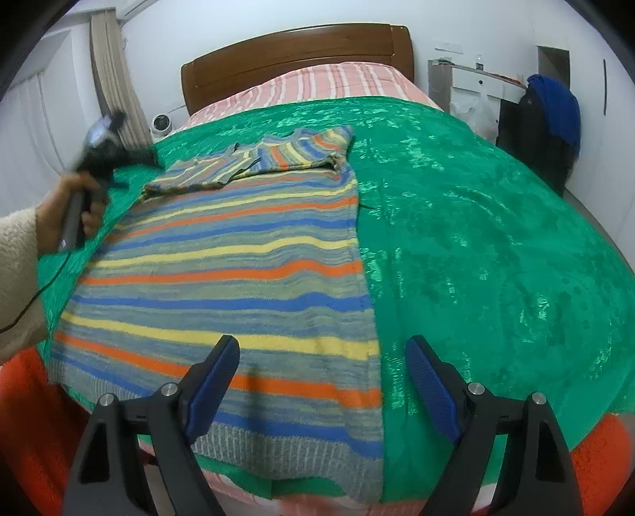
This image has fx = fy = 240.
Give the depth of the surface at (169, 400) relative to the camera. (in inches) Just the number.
2.4
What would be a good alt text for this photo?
A striped knitted garment lies on a green cover on a bed while a hand holds a dark corded device beside it.
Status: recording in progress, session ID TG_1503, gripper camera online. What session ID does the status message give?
TG_1503
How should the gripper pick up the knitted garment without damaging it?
Pinch it gently, without snagging the knit
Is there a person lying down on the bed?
No
